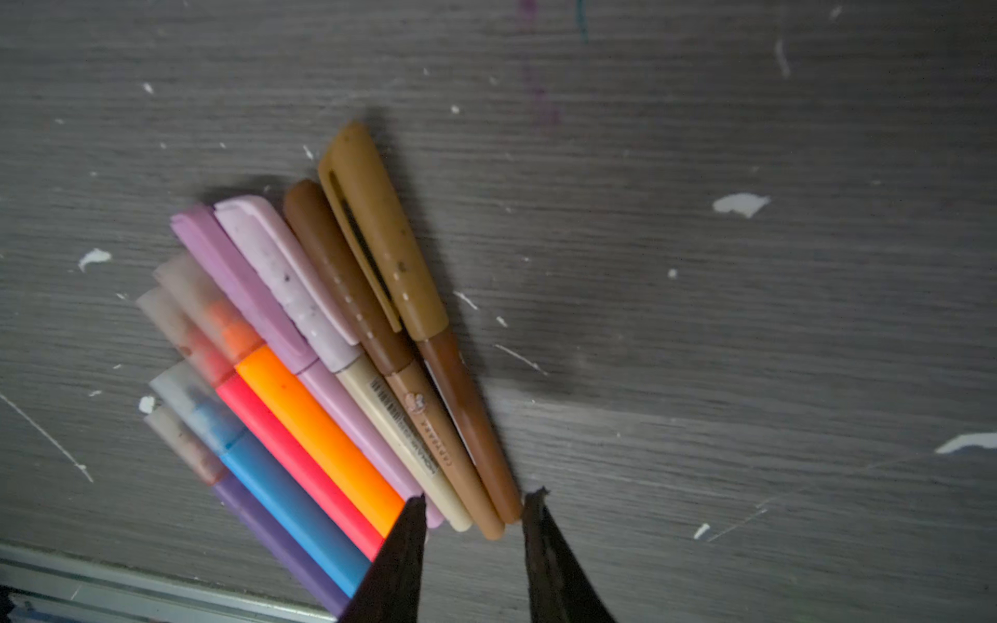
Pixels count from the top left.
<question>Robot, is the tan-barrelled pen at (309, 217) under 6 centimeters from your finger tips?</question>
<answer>No.</answer>
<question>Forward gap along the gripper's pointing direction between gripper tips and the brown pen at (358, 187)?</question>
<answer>3.6 centimeters.</answer>
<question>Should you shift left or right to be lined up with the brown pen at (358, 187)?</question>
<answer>Left.</answer>
